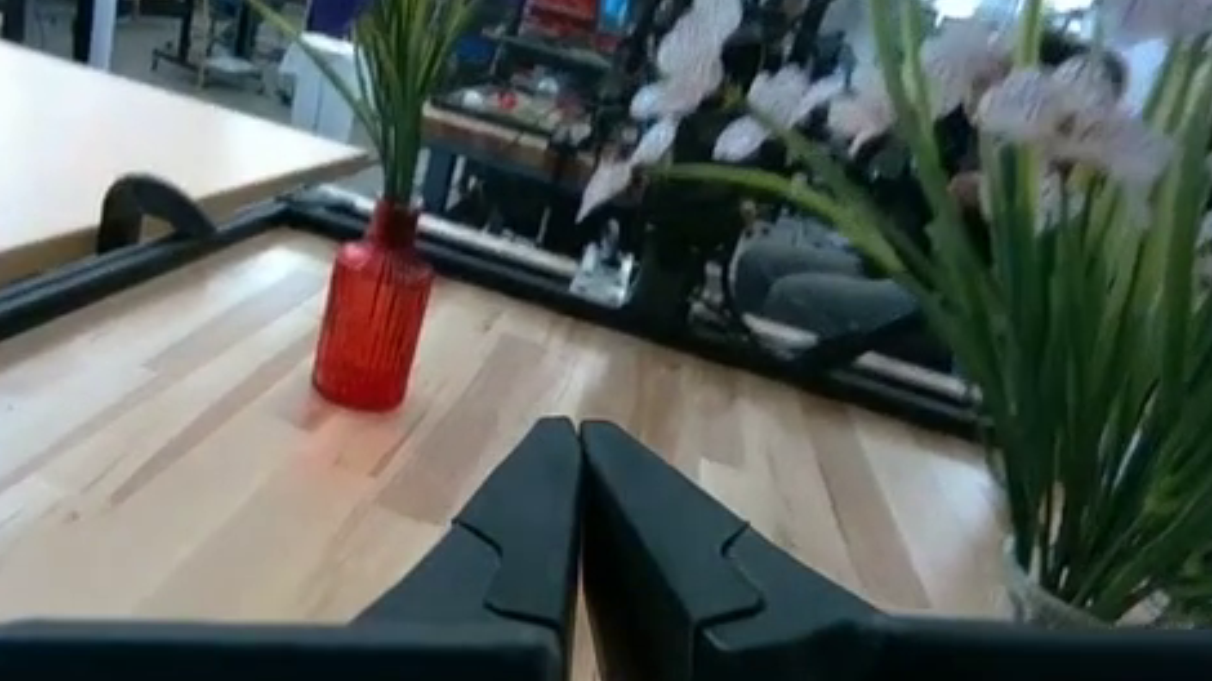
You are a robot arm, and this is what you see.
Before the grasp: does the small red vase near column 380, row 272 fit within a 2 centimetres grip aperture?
No.
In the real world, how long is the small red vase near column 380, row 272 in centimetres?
12.5 centimetres.
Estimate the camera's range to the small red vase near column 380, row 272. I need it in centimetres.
48.8 centimetres.
